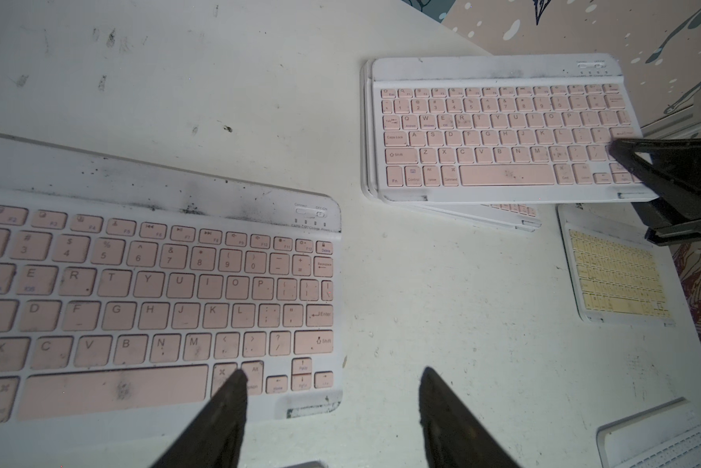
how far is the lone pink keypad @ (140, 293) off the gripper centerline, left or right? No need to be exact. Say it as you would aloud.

eleven centimetres left

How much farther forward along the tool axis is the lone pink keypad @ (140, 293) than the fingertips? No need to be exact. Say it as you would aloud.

six centimetres

